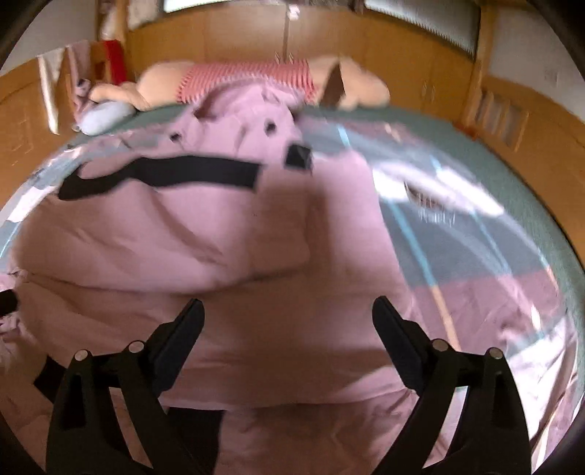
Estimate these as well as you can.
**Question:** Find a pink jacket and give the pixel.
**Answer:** <205, 234>

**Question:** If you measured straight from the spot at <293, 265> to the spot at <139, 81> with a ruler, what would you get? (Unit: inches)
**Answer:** It comes to 43.2 in.

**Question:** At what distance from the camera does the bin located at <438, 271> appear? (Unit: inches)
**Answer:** This photo doesn't show any bin.

